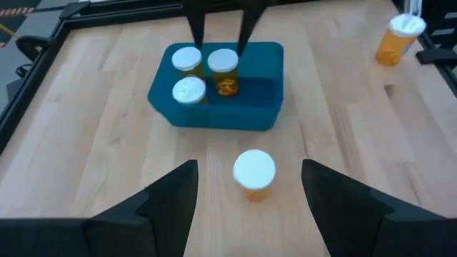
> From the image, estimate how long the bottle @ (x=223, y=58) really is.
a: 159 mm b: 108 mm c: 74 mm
c: 74 mm
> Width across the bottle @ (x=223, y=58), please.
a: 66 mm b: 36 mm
b: 36 mm
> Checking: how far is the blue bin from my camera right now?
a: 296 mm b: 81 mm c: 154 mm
a: 296 mm
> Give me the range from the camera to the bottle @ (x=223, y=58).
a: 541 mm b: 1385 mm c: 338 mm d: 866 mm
c: 338 mm
